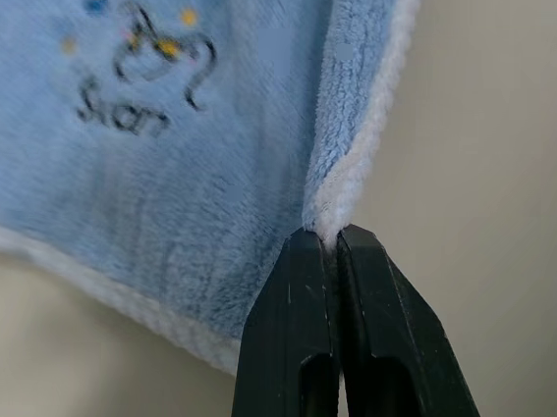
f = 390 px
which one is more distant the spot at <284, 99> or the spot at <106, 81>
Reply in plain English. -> In terms of distance to the camera, between the spot at <284, 99> and the spot at <106, 81> the larger belongs to the spot at <106, 81>.
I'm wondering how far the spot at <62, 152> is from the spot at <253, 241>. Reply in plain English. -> In the real scene, the spot at <253, 241> and the spot at <62, 152> are separated by 7.5 centimetres, point to point.
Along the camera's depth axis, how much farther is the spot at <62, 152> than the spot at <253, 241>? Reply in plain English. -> Subtracting the depth of the spot at <253, 241> from that of the spot at <62, 152> gives 2.8 centimetres.
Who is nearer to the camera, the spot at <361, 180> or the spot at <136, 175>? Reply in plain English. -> Comparing the spot at <361, 180> and the spot at <136, 175>, the smaller distance from the camera belongs to the spot at <361, 180>.
